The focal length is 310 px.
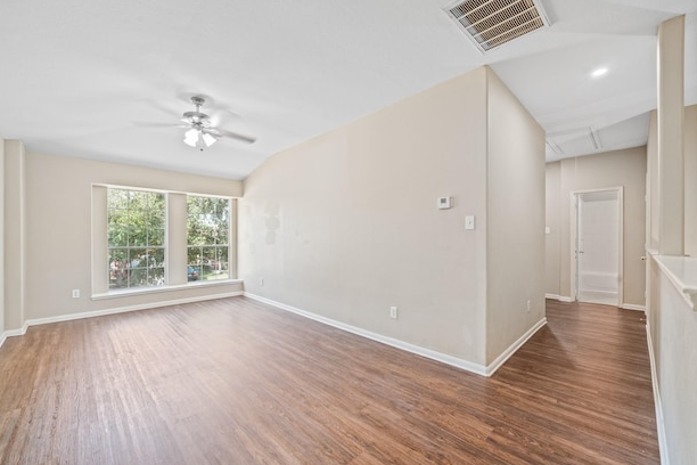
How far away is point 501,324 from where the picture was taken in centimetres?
301

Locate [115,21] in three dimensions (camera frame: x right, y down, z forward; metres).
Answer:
(-1.59, -1.45, 2.08)

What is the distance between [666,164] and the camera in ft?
7.24

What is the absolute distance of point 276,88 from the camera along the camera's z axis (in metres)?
3.11

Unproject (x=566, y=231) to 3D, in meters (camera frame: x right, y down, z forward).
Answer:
(3.99, -0.02, 5.63)

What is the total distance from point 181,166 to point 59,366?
3480mm

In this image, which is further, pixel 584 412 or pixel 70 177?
pixel 70 177

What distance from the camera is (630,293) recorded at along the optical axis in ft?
16.5

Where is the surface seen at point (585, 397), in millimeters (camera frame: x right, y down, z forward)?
(1814, 1255, 2359)

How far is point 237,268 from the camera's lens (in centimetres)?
650

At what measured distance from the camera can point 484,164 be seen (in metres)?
2.75

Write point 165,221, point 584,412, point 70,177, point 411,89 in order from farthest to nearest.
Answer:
point 165,221
point 70,177
point 411,89
point 584,412

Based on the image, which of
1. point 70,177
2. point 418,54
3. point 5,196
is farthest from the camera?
point 70,177

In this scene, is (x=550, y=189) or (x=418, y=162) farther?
(x=550, y=189)

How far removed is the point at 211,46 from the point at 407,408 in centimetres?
316

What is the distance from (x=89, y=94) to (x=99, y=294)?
3.28m

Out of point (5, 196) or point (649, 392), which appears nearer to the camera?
point (649, 392)

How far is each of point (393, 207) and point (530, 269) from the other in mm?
1856

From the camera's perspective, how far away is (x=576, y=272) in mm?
5602

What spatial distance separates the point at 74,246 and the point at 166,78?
133 inches

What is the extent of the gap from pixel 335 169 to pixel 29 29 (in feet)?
9.70

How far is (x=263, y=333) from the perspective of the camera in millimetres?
3905

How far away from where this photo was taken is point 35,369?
286cm
